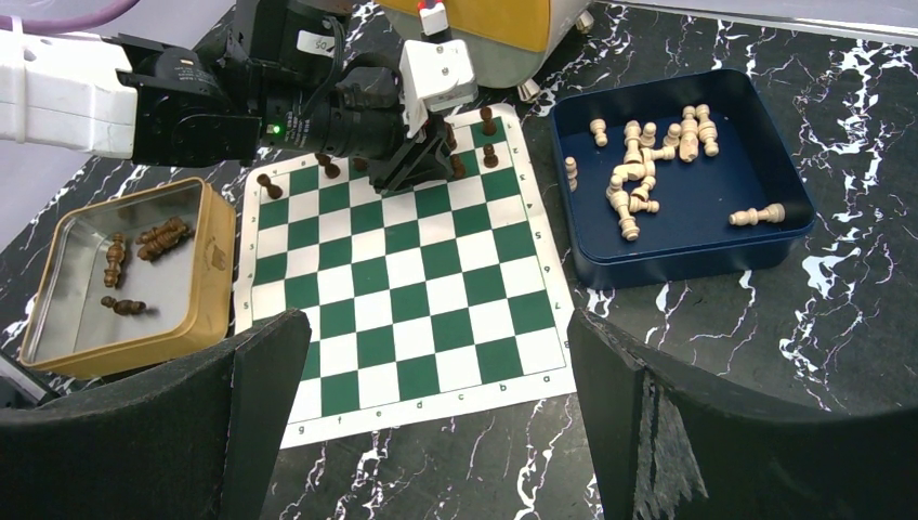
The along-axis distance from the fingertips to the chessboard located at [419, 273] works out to 21 centimeters.
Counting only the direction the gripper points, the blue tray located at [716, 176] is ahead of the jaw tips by 27 centimeters.
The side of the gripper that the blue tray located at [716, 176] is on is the right.
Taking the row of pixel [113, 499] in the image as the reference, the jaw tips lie above it.
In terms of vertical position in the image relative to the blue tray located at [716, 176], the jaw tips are further down.
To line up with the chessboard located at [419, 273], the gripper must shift left.
